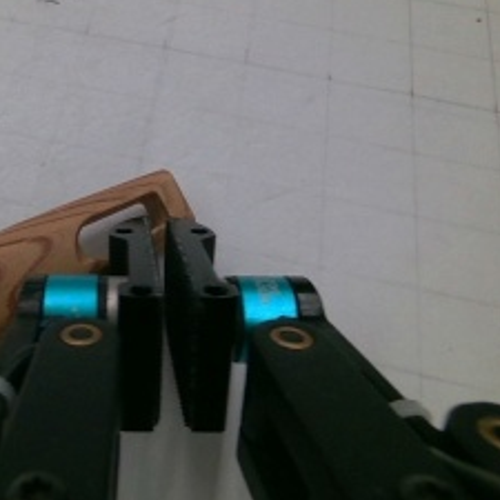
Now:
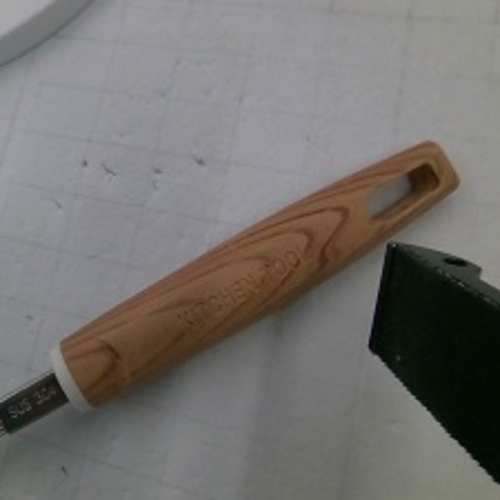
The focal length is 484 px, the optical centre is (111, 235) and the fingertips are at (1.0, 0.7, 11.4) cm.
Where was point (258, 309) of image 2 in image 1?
out of view
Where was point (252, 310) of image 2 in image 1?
out of view
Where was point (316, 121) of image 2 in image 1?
[55, 145]
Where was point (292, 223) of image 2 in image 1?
out of view
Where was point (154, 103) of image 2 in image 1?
out of view
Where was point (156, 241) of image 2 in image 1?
out of view
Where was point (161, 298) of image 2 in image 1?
out of view
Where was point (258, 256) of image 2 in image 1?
out of view
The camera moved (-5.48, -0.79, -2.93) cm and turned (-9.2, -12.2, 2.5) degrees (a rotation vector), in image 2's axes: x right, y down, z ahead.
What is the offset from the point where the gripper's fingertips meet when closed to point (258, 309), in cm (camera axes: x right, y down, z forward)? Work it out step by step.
Match in image 1: out of view, so can't triangulate
Depth ≈ 12.9 cm
Right of the camera = (x - centre x) × depth / focal length = (258 - 111) × 12.9 / 484 = 3.9 cm
Down from the camera = (y - centre y) × depth / focal length = (309 - 235) × 12.9 / 484 = 2.0 cm
From the fingertips = (right, down, depth) - fingertips = (3.9, 2.0, 12.9) - (1.0, 0.7, 11.4) = (2.9, 1.3, 1.5) cm
Would the fingertips close on that exact spot? maybe
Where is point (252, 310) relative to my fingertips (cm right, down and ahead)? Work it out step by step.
Match in image 1: out of view, so can't triangulate
Depth ≈ 12.9 cm
Right of the camera = (x - centre x) × depth / focal length = (252 - 111) × 12.9 / 484 = 3.8 cm
Down from the camera = (y - centre y) × depth / focal length = (310 - 235) × 12.9 / 484 = 2.0 cm
From the fingertips = (right, down, depth) - fingertips = (3.8, 2.0, 12.9) - (1.0, 0.7, 11.4) = (2.8, 1.3, 1.5) cm
Would the fingertips close on that exact spot? maybe
